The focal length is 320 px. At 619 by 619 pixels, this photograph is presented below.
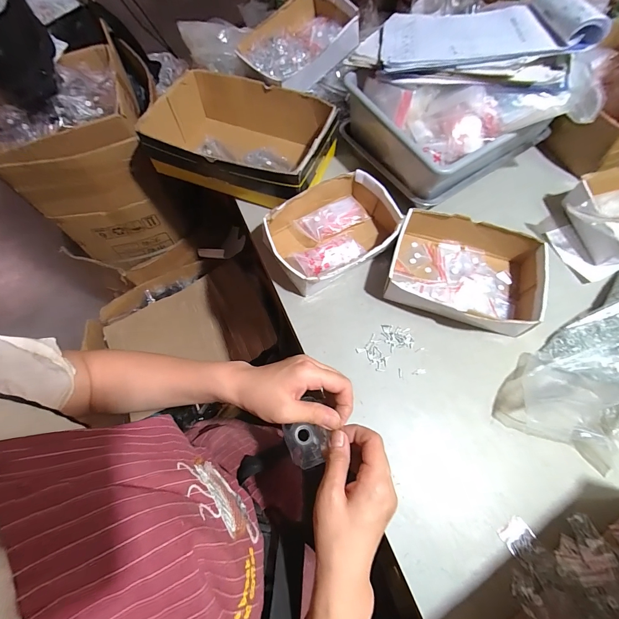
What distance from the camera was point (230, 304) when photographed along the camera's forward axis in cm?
109.0

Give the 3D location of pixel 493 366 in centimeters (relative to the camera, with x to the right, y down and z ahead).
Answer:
(30.1, 9.3, 51.7)

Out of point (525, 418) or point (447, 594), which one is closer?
point (447, 594)

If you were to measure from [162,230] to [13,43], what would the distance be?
499 millimetres

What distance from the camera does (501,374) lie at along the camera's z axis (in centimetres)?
51.1

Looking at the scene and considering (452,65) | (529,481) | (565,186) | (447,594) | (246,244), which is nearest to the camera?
(447,594)

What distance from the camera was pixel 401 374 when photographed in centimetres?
51.1

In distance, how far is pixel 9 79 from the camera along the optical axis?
0.687 meters

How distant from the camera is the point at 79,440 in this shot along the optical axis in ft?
0.723

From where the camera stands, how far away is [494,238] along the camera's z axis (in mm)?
574

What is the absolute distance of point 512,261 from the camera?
59.0 centimetres

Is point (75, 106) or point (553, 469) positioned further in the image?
point (75, 106)

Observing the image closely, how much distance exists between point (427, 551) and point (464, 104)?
2.247 ft

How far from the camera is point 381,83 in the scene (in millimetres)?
572

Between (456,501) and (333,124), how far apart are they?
0.676m

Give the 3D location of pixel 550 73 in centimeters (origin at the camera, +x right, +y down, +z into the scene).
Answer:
(38.2, -37.4, 50.0)

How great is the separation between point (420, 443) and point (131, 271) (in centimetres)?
95.2

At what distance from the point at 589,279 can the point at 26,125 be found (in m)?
1.220

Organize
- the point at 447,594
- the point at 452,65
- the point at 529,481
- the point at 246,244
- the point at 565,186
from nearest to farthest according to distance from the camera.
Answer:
the point at 447,594 < the point at 529,481 < the point at 452,65 < the point at 565,186 < the point at 246,244

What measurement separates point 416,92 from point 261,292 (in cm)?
71.2

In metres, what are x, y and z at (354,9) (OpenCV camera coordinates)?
(0.095, -0.641, 0.673)

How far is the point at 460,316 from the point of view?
1.807ft

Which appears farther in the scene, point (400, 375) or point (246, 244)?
point (246, 244)
